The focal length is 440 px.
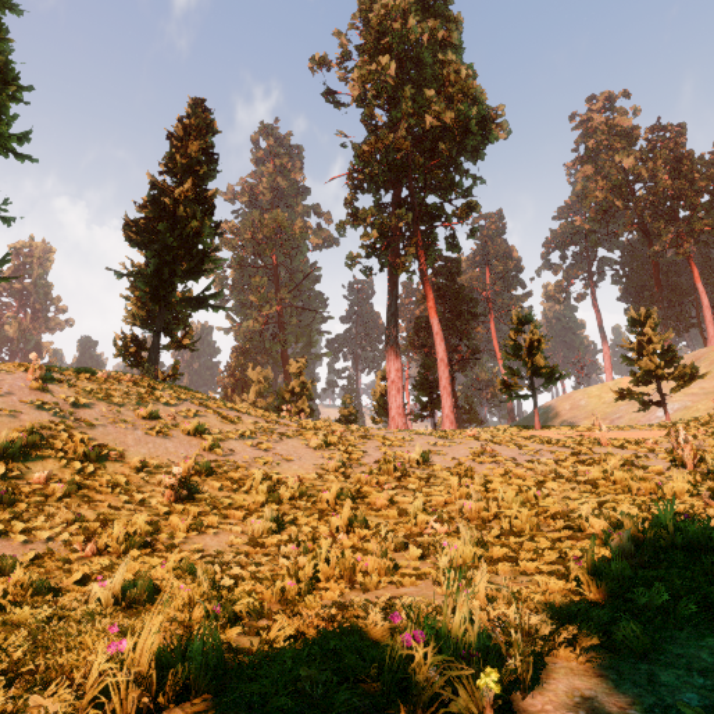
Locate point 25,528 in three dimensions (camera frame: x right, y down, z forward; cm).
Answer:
(-507, 260, 681)

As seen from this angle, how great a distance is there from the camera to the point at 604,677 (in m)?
2.33

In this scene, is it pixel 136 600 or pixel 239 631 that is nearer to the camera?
pixel 239 631

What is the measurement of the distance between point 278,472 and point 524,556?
6812mm

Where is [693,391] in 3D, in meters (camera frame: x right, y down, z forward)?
(29.08, 2.80, 39.35)

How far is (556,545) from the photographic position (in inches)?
215

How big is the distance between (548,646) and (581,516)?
15.1 feet

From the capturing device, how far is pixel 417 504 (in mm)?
7930

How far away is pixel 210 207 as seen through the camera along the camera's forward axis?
22833 millimetres

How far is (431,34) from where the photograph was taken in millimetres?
32427

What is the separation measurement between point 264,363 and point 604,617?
70025 mm

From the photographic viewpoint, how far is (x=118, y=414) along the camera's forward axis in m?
12.1

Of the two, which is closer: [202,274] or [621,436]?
[621,436]

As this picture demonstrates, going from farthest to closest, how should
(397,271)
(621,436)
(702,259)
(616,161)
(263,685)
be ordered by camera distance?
(702,259) → (616,161) → (397,271) → (621,436) → (263,685)

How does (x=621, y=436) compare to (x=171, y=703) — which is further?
(x=621, y=436)

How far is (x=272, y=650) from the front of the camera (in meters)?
2.80

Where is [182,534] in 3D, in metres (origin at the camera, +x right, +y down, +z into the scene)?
(-2.84, 2.85, 7.29)

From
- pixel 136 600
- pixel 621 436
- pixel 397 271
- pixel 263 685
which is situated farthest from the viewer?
pixel 397 271

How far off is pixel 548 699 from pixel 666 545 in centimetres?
327

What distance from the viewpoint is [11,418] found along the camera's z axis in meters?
9.94

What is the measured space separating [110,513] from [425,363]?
3001 centimetres

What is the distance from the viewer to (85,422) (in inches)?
425

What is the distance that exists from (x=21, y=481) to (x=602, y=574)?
368 inches
